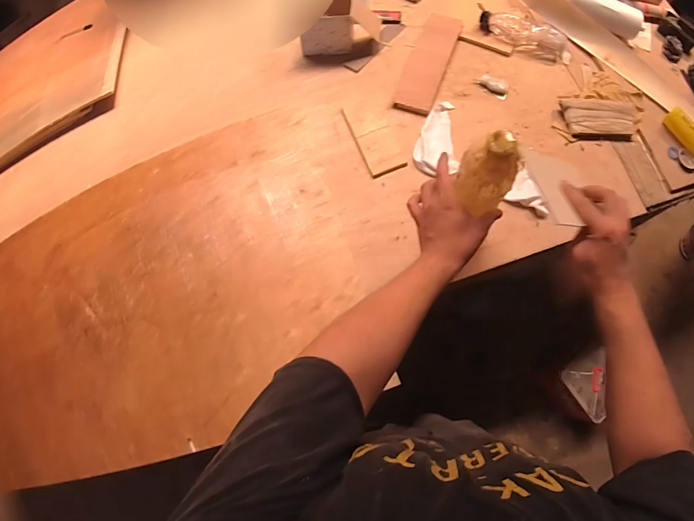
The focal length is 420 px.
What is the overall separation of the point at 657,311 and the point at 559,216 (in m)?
1.497

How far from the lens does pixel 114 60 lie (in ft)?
3.003

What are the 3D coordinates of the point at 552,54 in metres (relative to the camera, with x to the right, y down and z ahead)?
(0.484, -0.525, 0.851)

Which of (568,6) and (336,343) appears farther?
(568,6)

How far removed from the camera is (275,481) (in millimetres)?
241

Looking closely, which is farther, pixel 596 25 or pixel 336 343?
pixel 596 25

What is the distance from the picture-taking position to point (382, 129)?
0.817 metres

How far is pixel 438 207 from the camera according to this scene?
0.541 meters

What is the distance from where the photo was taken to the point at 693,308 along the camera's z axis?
4.598ft

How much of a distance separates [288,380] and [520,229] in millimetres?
562

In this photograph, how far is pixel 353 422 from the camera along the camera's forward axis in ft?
1.117

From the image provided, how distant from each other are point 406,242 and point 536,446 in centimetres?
107.9

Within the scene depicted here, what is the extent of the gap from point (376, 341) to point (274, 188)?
0.463 m

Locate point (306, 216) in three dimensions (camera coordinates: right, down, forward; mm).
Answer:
(-77, -80, 774)

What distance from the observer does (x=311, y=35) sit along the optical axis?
83.2 centimetres

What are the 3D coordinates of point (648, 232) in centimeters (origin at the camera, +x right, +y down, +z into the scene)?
(129.4, -12.2, 145.7)

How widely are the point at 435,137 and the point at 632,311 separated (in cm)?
54.3

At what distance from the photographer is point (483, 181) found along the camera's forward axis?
1.630ft

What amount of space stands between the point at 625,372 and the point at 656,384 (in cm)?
4.0

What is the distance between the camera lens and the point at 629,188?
74.0 centimetres
